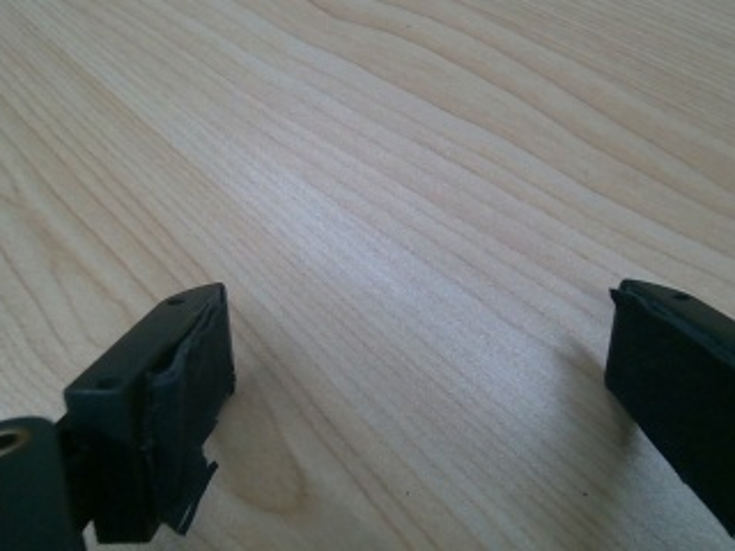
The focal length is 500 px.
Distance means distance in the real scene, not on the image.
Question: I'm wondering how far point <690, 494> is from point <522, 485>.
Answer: 0.032 metres

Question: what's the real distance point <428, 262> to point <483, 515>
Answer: 0.054 metres

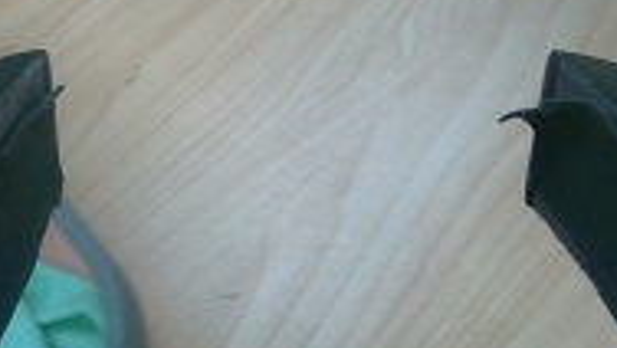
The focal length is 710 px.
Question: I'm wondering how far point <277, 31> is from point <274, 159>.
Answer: 0.065 metres

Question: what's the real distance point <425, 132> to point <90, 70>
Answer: 0.151 metres

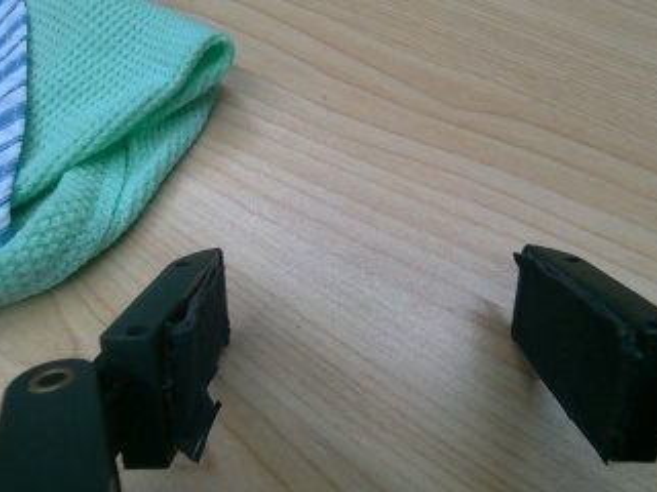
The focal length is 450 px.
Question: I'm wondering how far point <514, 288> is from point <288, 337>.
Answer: 0.058 metres

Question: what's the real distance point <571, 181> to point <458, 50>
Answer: 0.063 metres

